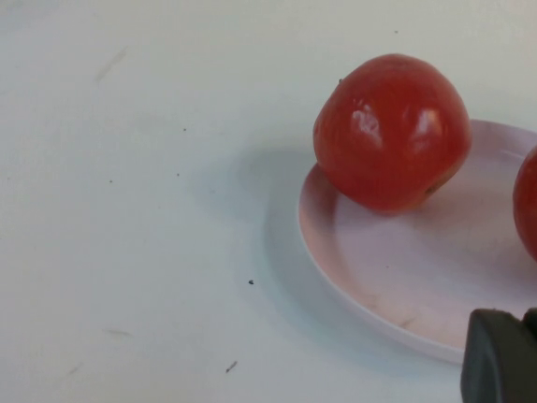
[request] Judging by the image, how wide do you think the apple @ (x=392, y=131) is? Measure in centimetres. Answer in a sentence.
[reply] The apple @ (x=392, y=131) measures 7.7 cm across.
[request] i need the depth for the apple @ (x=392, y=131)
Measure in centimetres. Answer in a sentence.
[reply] From the lens, the apple @ (x=392, y=131) is about 27.3 cm away.
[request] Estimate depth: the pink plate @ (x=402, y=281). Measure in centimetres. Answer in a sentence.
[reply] In this image, the depth of the pink plate @ (x=402, y=281) is roughly 28.7 cm.
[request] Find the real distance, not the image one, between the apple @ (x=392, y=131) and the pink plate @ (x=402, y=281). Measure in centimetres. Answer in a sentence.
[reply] The estimated distance from the pink plate @ (x=402, y=281) to the apple @ (x=392, y=131) is 7.5 cm.
